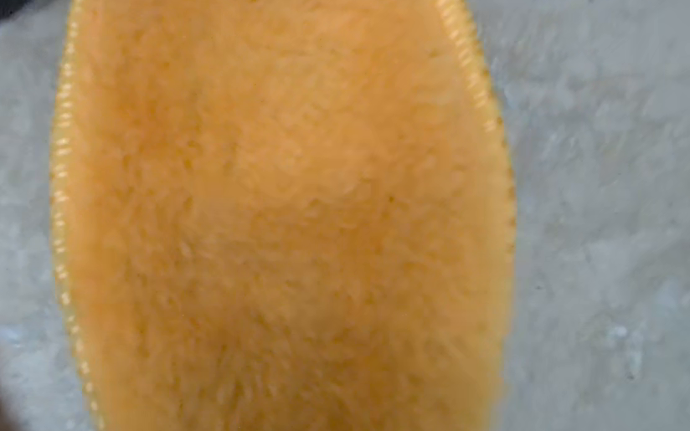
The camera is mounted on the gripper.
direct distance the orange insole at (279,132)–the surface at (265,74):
1.0 cm
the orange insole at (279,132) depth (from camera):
9.5 cm
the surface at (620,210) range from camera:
13.2 cm
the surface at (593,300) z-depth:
12.9 cm
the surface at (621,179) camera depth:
13.2 cm
